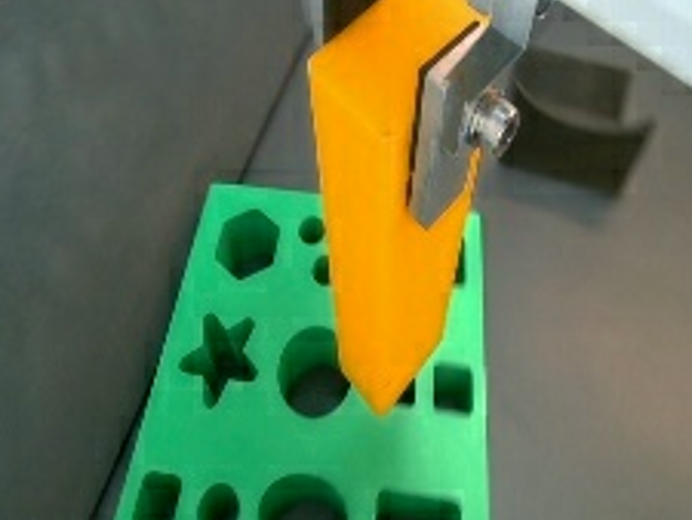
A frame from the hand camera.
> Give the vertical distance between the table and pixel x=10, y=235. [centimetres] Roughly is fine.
~10 cm
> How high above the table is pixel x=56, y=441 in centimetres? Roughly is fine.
~4 cm
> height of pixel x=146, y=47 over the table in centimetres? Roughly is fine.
~10 cm
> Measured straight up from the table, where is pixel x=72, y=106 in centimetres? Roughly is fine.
~11 cm
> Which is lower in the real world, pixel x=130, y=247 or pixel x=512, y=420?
pixel x=512, y=420
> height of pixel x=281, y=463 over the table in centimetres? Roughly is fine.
~5 cm
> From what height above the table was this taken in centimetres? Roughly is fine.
~36 cm
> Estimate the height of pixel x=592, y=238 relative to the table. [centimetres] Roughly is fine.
~0 cm
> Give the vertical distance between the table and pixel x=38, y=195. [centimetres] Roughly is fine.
~10 cm
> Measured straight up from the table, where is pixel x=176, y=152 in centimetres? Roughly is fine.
~5 cm
